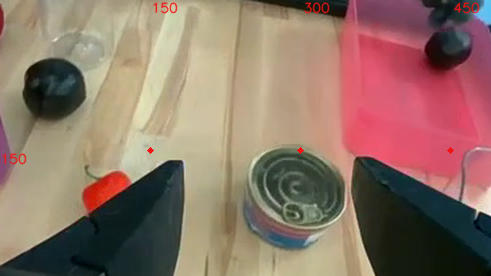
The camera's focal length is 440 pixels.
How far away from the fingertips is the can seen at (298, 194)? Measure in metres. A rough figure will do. 0.26
